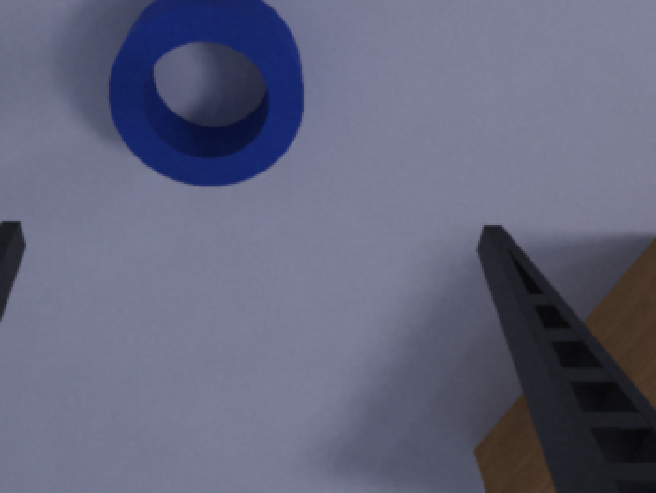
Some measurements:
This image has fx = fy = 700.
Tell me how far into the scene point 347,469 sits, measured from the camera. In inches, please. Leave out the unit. 11.5
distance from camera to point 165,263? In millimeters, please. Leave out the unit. 224
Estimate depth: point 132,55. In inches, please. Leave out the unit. 6.4
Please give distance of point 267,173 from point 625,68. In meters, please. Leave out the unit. 0.101
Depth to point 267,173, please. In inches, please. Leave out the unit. 8.1
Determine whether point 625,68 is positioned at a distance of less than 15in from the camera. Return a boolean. True
